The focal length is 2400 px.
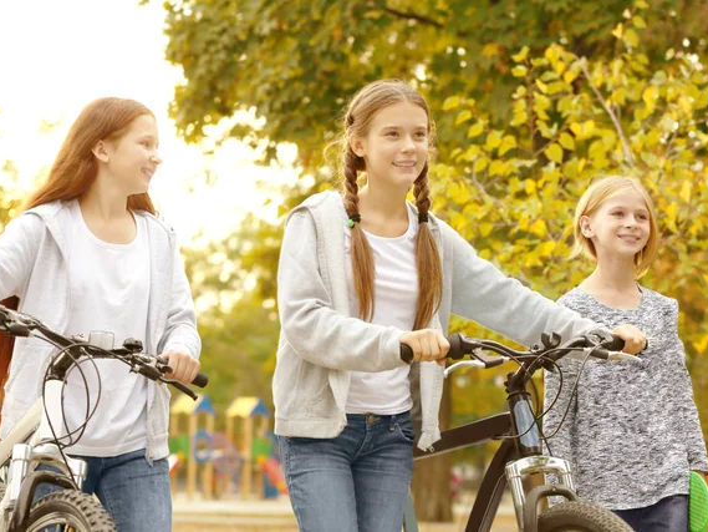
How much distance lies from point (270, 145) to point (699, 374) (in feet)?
26.5

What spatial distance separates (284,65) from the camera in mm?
22698

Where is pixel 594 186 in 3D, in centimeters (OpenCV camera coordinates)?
(96, -32, 956)

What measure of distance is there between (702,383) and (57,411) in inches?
942

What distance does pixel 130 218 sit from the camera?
26.6ft

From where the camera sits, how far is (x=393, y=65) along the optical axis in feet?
82.9

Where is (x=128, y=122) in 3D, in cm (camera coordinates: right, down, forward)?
(-75, -48, 798)

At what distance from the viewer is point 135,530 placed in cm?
751

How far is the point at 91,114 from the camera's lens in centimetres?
806

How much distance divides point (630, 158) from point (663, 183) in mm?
743

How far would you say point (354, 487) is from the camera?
24.1ft

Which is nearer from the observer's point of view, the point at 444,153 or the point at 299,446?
the point at 299,446

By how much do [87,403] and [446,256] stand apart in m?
1.46

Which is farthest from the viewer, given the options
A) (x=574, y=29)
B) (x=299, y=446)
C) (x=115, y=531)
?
(x=574, y=29)

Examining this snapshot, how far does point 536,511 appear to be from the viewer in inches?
272

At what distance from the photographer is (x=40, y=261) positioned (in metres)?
7.54

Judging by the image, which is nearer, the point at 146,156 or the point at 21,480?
the point at 21,480

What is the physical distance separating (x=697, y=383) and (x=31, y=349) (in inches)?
877

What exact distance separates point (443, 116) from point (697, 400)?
8.81 meters

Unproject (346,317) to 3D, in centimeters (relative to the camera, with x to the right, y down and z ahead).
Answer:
(-2, 15, 699)

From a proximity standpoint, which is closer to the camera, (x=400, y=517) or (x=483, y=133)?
(x=400, y=517)

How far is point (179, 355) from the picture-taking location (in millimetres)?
6945

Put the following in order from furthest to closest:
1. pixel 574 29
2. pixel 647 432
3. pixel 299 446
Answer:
1. pixel 574 29
2. pixel 647 432
3. pixel 299 446
